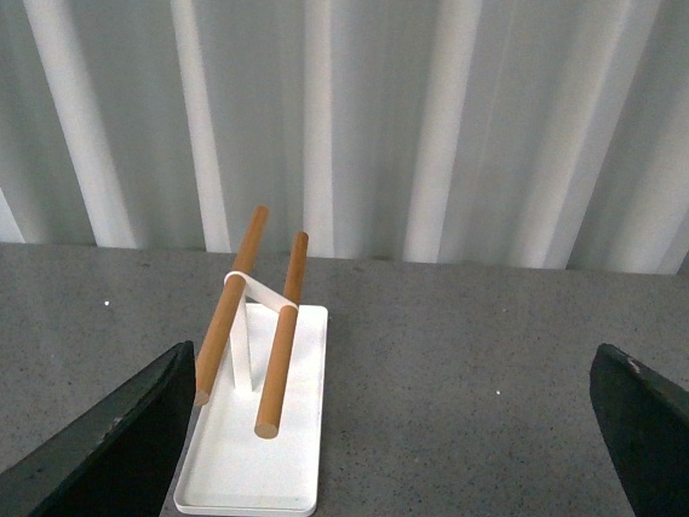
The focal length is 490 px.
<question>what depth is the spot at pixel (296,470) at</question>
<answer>Roughly 0.395 metres</answer>
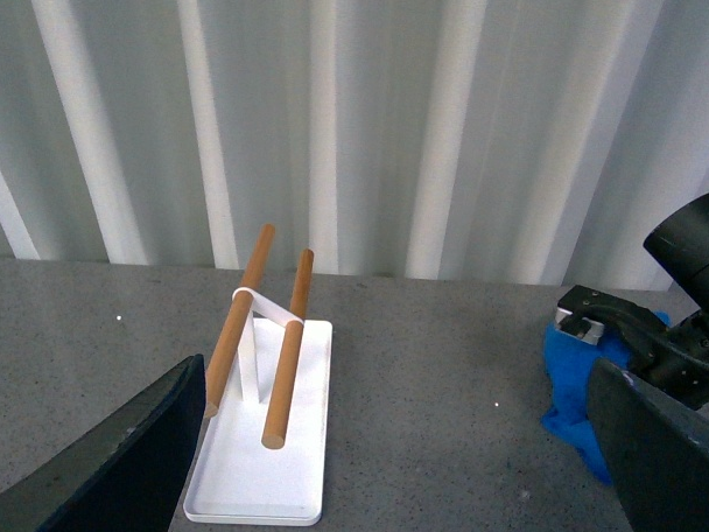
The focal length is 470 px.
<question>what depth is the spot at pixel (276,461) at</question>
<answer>Roughly 0.403 metres</answer>
